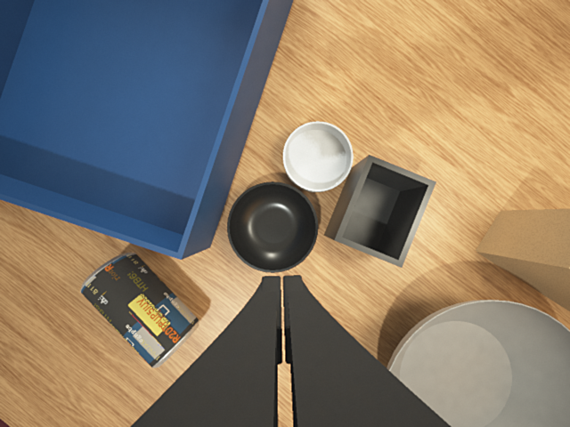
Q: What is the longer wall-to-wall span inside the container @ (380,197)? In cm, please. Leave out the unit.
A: 8
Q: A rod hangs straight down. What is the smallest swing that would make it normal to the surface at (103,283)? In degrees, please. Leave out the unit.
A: 12
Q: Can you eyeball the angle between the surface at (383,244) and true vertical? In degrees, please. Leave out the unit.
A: 1
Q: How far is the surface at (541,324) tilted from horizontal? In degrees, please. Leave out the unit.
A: 61
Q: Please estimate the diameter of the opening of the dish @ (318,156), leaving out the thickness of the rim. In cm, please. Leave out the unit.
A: 8
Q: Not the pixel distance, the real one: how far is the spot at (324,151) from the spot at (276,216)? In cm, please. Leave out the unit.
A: 10
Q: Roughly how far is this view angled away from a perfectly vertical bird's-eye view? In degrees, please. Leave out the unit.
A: 1
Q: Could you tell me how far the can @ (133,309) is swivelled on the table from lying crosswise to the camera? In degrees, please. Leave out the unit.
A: 46
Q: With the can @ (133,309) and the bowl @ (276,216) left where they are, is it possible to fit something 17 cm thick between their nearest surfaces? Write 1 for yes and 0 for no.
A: 0
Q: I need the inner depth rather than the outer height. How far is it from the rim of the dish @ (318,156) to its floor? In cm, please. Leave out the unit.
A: 2
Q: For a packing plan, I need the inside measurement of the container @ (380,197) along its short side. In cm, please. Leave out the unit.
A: 6
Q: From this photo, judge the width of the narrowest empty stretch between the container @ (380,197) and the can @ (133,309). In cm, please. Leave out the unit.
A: 18
